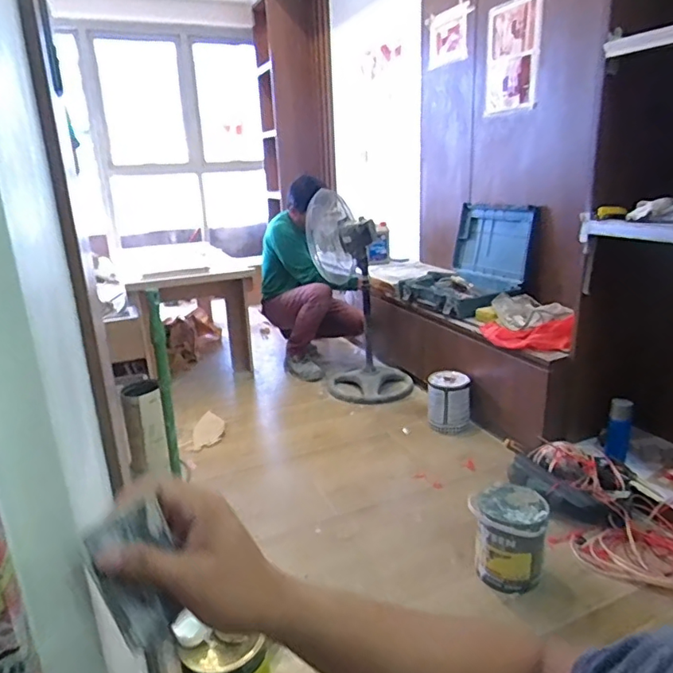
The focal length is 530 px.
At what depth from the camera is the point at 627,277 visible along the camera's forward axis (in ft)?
5.036

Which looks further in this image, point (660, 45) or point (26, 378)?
point (660, 45)

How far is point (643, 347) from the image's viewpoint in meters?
1.606

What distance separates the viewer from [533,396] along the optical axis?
73.51 inches

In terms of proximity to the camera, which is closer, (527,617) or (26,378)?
(26,378)

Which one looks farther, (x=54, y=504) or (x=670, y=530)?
(x=670, y=530)

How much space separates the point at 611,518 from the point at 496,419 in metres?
0.576

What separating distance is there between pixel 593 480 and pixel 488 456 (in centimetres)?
43.1

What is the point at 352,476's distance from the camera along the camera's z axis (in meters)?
1.828

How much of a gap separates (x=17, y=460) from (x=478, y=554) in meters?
1.279

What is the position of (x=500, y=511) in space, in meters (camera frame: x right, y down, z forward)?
(0.407, 0.434, 1.308)

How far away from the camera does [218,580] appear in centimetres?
36.9

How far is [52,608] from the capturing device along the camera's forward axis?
38.8 centimetres

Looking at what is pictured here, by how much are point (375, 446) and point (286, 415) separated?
49.0 cm

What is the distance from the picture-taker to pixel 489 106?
245.1cm

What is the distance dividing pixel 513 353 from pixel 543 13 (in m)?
1.402

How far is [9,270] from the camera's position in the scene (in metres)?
0.323

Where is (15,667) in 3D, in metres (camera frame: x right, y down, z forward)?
(-0.205, 0.212, 0.338)

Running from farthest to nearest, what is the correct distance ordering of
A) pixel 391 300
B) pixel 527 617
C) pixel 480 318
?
pixel 391 300
pixel 480 318
pixel 527 617

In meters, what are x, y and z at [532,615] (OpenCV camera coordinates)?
(0.470, 0.669, 1.267)

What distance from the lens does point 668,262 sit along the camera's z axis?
1408 millimetres

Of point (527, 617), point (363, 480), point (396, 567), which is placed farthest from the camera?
point (363, 480)

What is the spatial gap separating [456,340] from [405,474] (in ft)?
2.178
